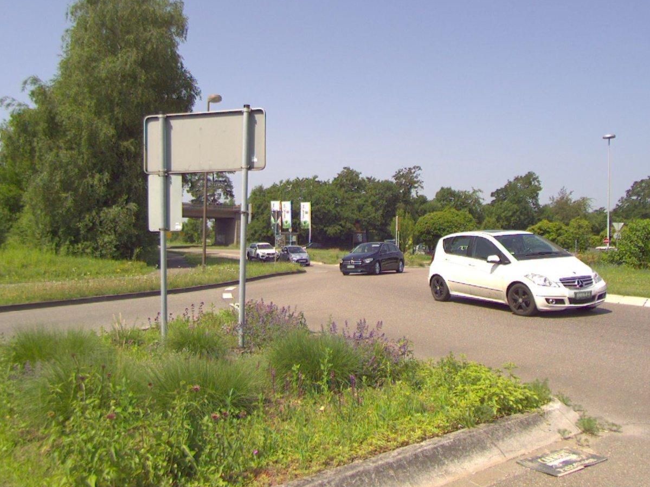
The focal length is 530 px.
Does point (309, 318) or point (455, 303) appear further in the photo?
point (455, 303)

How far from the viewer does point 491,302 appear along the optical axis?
1074 cm

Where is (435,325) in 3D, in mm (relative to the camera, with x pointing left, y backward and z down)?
(-1809, -8987, 1307)

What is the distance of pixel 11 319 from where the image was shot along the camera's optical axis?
9.37 metres

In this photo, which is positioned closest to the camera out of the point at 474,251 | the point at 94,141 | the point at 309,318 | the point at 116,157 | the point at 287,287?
the point at 309,318

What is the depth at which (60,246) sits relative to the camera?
28.5 m

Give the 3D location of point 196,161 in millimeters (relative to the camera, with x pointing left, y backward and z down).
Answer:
(1707, -6972, -1050)

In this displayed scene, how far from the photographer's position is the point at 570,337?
773 centimetres

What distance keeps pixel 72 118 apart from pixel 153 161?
2516cm

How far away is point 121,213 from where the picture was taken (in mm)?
29801

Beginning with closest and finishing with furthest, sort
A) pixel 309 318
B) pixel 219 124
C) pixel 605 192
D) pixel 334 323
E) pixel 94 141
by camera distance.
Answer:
1. pixel 219 124
2. pixel 334 323
3. pixel 309 318
4. pixel 94 141
5. pixel 605 192

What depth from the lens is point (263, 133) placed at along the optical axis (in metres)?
6.80

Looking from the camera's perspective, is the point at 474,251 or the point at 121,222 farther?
the point at 121,222

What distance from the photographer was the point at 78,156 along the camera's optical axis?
97.5ft

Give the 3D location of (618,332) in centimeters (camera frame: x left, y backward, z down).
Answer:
(-427, -806, 125)

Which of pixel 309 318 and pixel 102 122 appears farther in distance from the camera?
pixel 102 122

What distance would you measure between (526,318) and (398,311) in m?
2.23

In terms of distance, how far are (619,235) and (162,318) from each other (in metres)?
16.9

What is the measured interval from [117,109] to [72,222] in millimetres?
6628

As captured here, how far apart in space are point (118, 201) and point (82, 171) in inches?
129

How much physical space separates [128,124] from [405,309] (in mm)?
25926

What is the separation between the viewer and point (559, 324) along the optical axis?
8.79m

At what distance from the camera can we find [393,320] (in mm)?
9480
